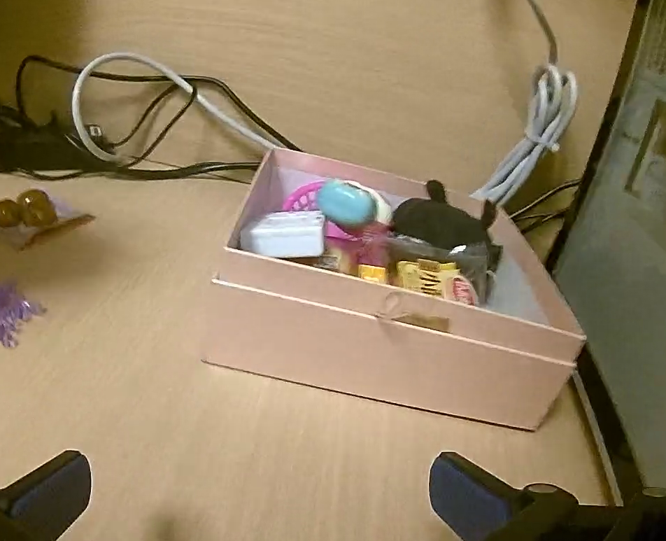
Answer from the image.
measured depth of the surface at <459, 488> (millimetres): 112
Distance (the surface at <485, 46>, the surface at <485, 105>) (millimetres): 53
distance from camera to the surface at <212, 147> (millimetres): 488
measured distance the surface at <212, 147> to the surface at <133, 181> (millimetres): 84
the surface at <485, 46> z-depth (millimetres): 418
